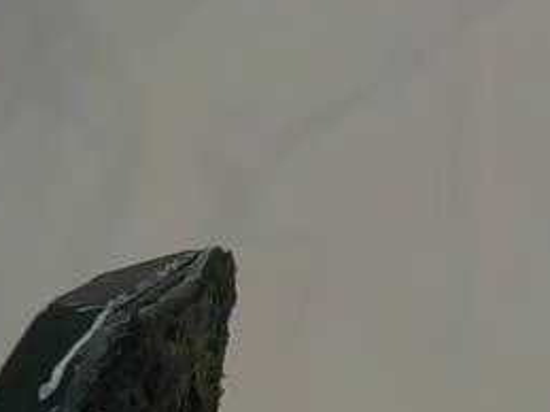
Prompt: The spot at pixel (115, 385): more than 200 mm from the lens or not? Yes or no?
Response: No

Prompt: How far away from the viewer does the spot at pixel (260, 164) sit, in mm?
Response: 632 mm

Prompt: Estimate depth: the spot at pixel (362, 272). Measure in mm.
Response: 542 mm

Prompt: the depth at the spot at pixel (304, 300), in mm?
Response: 539 mm

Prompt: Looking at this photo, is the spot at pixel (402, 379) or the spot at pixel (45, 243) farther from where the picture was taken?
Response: The spot at pixel (45, 243)

